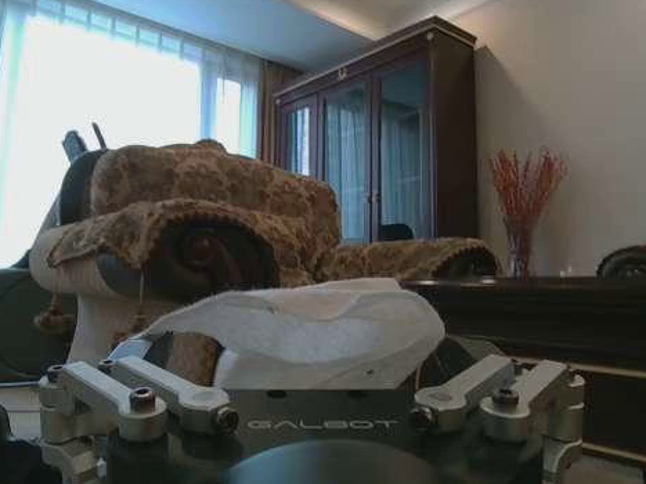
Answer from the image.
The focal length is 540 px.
(1) Which one is more distant from the lens: the surface at 172,121 or the surface at 7,51?
Solution: That would be the surface at 172,121.
(2) Which one is more distant from the lens: the surface at 204,65 or the surface at 83,116?
Solution: That would be the surface at 204,65.
(3) Which one is more distant from the lens: the surface at 318,43 or the surface at 31,28?
Solution: That would be the surface at 318,43.
(4) How far is the surface at 83,116 away from the surface at 318,43? (Unit: m)
Solution: ~1.79 m
(5) How far away from the viewer does the surface at 364,241 sit? (Unit: m)
Solution: Looks like 3.48 m.
